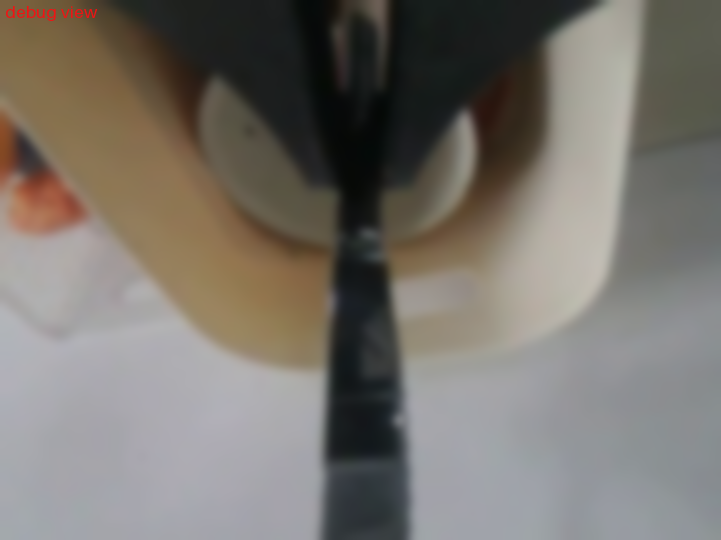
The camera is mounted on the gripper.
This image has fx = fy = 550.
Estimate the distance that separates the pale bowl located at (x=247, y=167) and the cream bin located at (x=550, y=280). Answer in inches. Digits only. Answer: 6.1
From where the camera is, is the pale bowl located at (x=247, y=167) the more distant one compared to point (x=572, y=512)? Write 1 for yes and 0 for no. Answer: 1
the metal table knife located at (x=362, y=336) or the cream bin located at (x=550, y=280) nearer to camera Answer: metal table knife
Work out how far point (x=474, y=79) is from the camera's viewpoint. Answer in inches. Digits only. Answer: 2.9
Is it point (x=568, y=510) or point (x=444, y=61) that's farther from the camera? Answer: point (x=568, y=510)
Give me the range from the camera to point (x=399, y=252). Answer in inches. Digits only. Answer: 11.9
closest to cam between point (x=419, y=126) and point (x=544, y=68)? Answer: point (x=419, y=126)
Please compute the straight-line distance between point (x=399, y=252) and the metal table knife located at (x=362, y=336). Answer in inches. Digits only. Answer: 8.7
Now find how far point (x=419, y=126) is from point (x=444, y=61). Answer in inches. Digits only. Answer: 0.7
